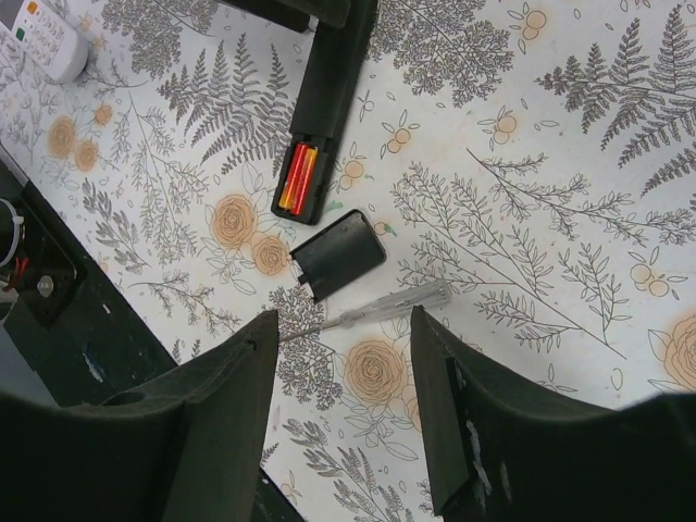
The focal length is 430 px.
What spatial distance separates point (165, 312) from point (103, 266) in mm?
80

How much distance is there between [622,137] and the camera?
0.715ft

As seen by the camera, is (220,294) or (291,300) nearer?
(291,300)

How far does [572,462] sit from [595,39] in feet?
0.819

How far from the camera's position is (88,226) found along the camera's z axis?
37.0 centimetres

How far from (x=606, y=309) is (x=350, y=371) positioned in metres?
0.148

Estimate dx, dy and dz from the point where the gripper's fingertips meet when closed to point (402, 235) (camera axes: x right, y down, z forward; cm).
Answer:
(3.5, -3.8, 11.1)

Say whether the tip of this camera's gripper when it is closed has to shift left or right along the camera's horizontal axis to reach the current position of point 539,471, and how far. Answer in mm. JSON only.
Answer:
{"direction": "right", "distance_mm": 26}

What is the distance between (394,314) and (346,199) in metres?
0.081

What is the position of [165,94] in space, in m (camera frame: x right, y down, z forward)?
(-0.147, -0.138, 0.342)

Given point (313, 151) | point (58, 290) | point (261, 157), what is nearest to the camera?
point (313, 151)

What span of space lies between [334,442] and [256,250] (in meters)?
0.138

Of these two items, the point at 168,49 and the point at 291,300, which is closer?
the point at 291,300

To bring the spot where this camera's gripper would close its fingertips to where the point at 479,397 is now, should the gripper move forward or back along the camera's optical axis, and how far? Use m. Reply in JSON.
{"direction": "back", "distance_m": 0.073}

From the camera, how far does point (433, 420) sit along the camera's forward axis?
0.110 meters

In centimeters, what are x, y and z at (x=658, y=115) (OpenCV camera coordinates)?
(15.6, -7.5, 21.2)

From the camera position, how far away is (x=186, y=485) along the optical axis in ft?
0.212

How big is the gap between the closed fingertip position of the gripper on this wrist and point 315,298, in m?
0.130

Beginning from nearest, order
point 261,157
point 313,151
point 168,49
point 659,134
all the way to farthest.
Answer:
1. point 659,134
2. point 313,151
3. point 261,157
4. point 168,49

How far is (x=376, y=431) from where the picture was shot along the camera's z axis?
0.261m

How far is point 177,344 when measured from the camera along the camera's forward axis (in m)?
0.325

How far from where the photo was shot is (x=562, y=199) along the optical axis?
22.7 centimetres

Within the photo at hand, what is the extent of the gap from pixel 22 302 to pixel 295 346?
0.978ft

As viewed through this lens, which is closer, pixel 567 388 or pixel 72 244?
pixel 567 388

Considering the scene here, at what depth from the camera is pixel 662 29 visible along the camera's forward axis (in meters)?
0.213

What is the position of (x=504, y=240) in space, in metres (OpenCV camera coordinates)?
(0.087, -0.014, 0.238)

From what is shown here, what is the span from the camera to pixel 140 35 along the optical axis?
356 mm
